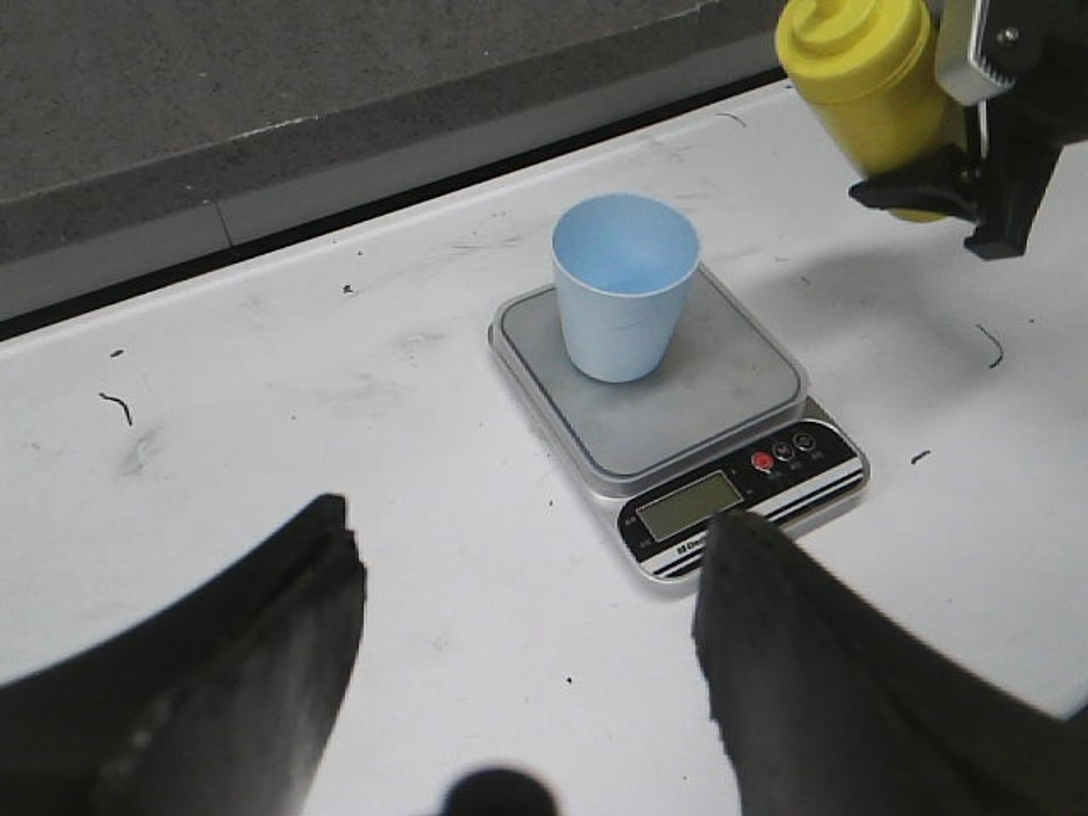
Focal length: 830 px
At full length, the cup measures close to 100 mm.
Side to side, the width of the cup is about 65 mm.
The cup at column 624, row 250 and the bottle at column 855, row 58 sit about 146 mm from each other.
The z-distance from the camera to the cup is 453 mm.
